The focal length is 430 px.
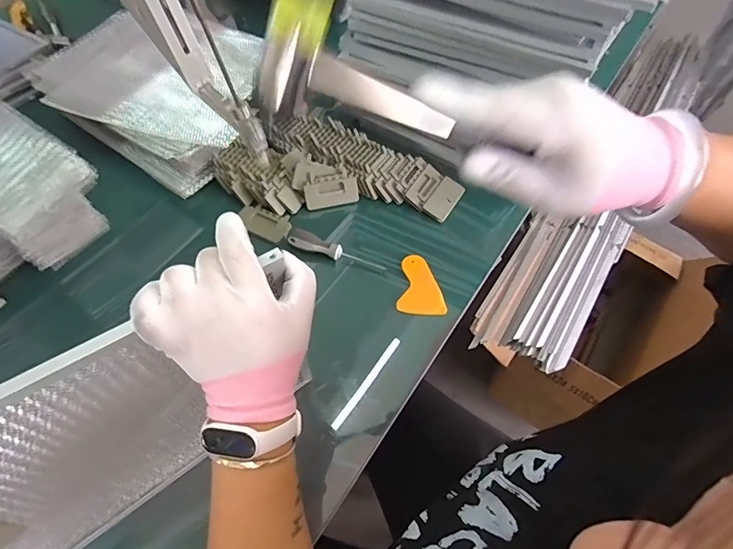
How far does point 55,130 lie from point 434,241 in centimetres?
71.9

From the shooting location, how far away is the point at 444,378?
123.6 cm

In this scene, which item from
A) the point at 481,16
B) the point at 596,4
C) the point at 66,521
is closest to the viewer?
the point at 66,521

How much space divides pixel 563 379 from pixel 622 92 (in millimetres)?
850

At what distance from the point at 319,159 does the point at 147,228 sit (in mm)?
316

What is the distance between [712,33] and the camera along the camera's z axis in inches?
76.27

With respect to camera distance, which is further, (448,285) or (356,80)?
(448,285)

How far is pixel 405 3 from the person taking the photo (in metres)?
0.60

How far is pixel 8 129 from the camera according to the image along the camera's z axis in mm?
498

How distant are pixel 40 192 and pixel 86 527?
0.36 m

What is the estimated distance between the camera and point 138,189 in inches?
29.41

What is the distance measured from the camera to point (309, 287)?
332 mm

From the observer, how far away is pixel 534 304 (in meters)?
0.73

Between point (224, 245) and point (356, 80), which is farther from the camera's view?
point (356, 80)

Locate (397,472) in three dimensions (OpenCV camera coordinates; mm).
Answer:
(51, 327, 678)

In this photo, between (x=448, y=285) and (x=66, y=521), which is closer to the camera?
(x=66, y=521)

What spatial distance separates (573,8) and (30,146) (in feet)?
2.06

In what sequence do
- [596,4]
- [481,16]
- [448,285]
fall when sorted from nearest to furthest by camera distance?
[596,4], [481,16], [448,285]

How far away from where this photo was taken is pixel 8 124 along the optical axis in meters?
0.50

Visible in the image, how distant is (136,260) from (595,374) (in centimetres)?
88.0

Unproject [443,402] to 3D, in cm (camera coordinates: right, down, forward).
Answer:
(13.7, 22.8, 74.0)

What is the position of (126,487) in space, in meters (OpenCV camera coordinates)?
(-0.247, 0.222, 0.431)

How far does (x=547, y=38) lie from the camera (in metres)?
0.55
